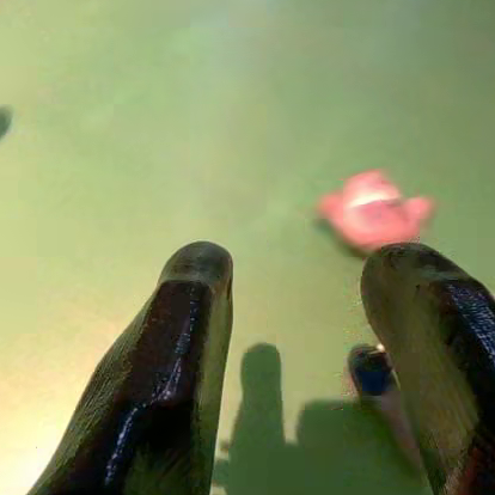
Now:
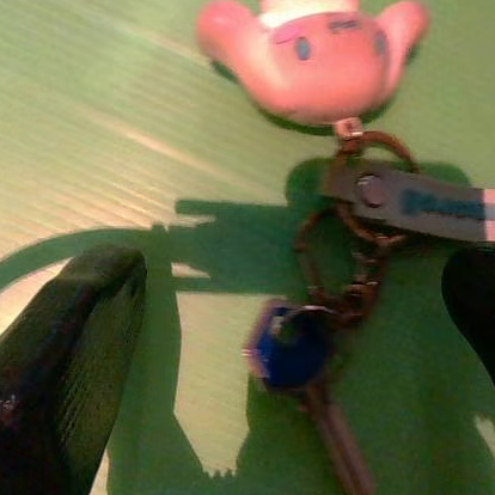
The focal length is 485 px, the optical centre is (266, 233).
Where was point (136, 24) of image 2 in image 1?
[282, 205]
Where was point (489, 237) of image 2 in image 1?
hidden
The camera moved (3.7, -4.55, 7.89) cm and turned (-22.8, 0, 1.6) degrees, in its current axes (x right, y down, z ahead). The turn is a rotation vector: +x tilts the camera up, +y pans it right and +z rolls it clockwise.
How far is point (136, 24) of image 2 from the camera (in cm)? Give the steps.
In image 1: (282, 205)
Lens distortion: small
Corrected for the turn = (282, 205) rotated by (22.8, 0, -1.6) degrees = (280, -5)
Parallax in x = 280 - 136 = 144 px
Pixels from centre = 280 - 266 = 14 px
Depth = (focal length * move right - pixels from centre * move ahead) / parallax = (485 * 3.7 - 14 * 7.89) / 144 = (1794.5 - 110.46) / 144 = 1684.04 / 144 = 11.7 cm
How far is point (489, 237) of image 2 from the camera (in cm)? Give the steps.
In image 1: hidden, so can't triangulate
Depth: about 11.4 cm
